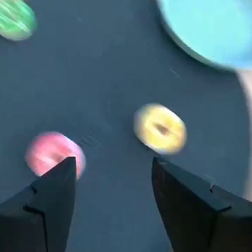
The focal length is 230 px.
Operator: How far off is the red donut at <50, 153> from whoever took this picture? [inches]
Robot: roughly 8.6 inches
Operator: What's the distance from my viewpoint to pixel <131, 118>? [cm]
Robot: roughly 26.8 centimetres
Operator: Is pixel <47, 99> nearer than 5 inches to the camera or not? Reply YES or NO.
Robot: NO
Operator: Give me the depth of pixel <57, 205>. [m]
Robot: roughly 0.068 metres
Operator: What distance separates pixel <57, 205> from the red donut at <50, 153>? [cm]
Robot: roughly 15.9 centimetres
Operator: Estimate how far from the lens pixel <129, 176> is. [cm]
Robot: roughly 25.2 centimetres
